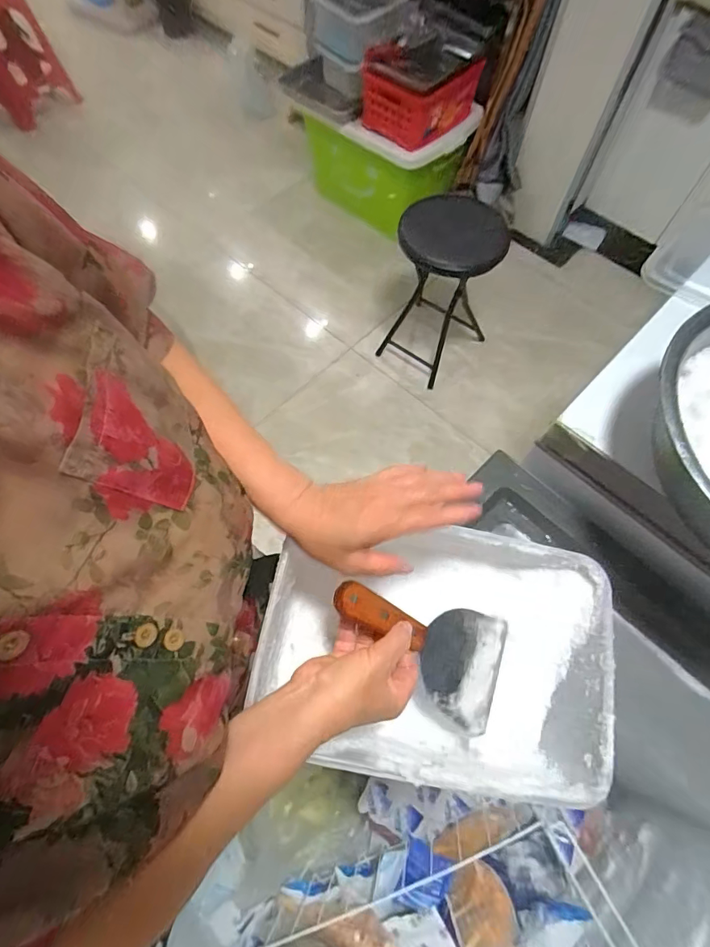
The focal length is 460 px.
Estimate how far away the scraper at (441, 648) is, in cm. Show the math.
Opposite edges: (333, 603), (505, 645)
Physical size ~ 16.4 cm
Size in pixels = sqrt((505 - 333)**2 + (645 - 603)**2) = 177 px
Distance from the camera = focal length * physical size / size in pixels = 460 * 16.4 / 177 = 42.6 cm
